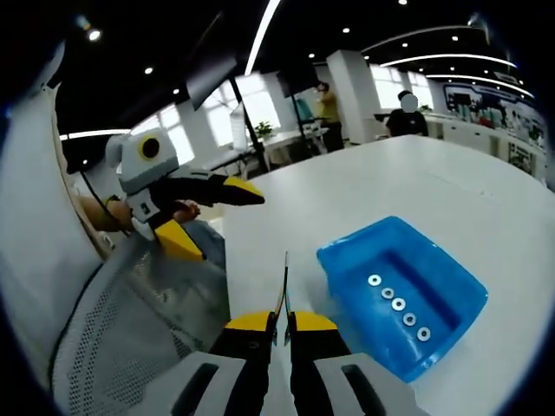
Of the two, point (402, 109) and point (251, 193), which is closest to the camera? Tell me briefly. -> Comparing point (402, 109) and point (251, 193), the smaller distance from the camera belongs to point (251, 193).
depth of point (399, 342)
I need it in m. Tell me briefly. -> The camera sees point (399, 342) at a depth of 0.12 metres.
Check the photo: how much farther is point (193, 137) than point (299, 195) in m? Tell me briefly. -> The front-to-back separation from point (299, 195) back to point (193, 137) is 2.94 metres.
